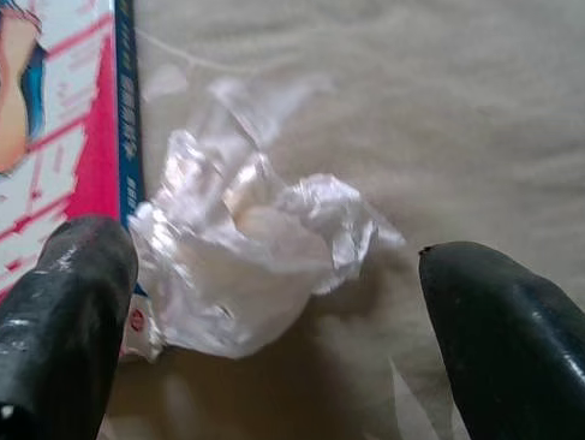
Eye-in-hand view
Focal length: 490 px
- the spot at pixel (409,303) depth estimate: 119mm
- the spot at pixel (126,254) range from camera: 85mm
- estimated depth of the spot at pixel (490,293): 75mm
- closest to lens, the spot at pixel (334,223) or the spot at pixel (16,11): the spot at pixel (334,223)
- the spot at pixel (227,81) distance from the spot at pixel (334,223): 63mm
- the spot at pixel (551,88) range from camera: 137mm
